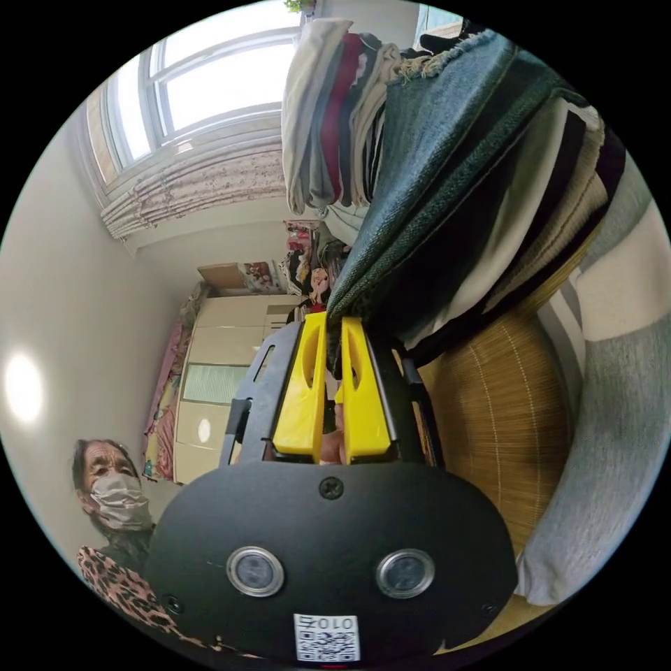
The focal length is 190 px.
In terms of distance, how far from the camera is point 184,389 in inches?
79.71

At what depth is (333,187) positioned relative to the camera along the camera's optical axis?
1.395ft

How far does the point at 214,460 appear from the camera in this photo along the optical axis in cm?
178.9

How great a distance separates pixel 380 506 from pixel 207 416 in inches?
103.39

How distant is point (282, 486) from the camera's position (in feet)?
0.145

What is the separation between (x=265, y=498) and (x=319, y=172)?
570 millimetres

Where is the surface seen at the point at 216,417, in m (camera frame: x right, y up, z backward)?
(-1.438, -0.897, -1.973)

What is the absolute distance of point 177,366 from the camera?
2.137 meters

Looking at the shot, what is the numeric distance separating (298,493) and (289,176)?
0.603 meters

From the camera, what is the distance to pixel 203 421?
1931mm

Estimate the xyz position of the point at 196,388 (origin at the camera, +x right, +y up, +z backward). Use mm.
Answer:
(-1763, -587, -2049)

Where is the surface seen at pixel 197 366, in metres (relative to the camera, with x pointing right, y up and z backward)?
(-1.808, -0.316, -2.148)

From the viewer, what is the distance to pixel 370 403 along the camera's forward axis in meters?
0.074

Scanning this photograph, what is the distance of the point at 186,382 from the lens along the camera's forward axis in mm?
2057

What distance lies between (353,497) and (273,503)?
0.022 m

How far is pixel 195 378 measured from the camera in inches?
82.40
